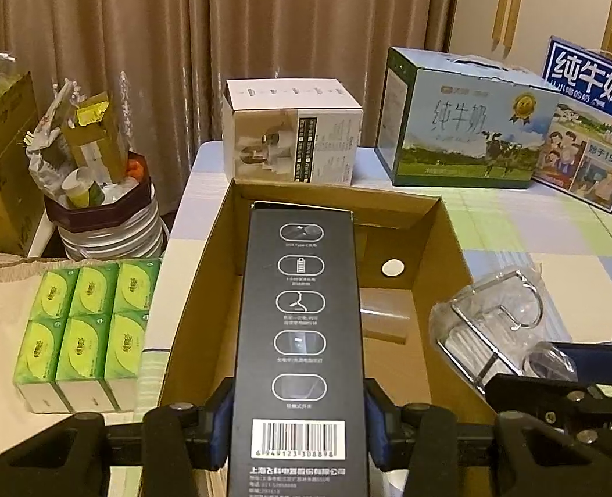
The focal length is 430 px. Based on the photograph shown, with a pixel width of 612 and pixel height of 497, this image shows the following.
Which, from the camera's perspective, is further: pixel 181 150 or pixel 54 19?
pixel 181 150

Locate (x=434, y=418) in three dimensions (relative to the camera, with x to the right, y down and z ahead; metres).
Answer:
(0.030, 0.038, 0.091)

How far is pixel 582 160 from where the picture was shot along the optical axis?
673 mm

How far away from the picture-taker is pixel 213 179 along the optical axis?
63.6cm

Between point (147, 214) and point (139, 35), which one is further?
point (139, 35)

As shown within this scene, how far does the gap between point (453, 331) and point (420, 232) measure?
0.828 feet

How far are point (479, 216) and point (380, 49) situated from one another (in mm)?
1015

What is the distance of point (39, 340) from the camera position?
23.23 inches

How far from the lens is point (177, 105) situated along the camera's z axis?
1.487 m

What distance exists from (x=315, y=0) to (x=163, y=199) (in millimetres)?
947

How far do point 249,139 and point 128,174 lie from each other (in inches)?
25.58

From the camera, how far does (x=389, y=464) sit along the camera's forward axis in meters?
0.099

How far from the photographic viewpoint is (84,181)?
0.942 metres

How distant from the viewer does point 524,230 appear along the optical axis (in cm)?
61.4

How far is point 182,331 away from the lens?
0.875 ft

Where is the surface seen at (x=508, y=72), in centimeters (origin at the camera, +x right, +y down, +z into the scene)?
(32.9, -29.2, 61.0)

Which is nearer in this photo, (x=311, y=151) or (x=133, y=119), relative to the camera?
(x=311, y=151)
